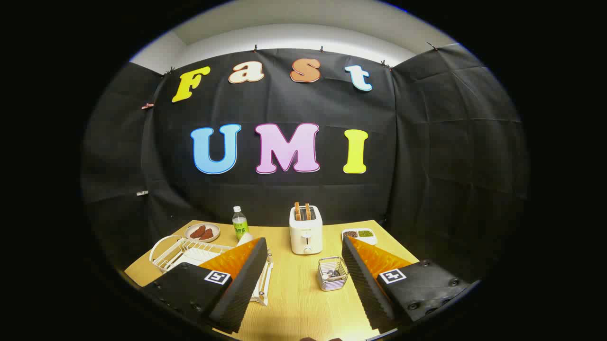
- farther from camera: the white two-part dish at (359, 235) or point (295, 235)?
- The white two-part dish at (359, 235).
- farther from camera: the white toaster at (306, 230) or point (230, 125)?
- Point (230, 125).
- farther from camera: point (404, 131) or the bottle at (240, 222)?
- Point (404, 131).
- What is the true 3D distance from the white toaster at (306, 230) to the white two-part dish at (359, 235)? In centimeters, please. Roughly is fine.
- 30 cm.
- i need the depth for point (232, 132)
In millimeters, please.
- 755 mm.
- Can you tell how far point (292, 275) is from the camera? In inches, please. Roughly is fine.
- 16 in.
